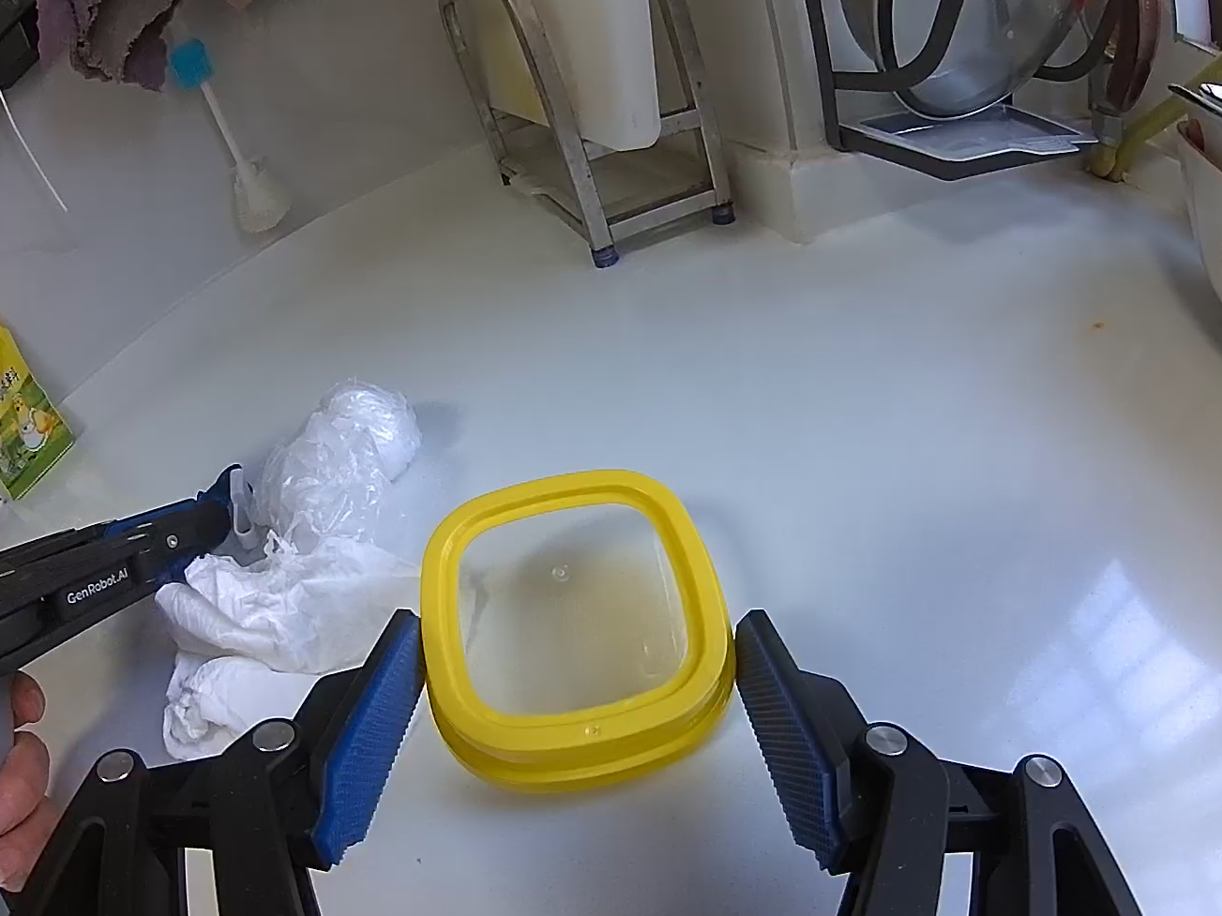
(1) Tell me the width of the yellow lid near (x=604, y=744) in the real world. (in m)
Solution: ~0.061 m
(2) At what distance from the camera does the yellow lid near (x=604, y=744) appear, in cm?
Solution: ~9.8 cm
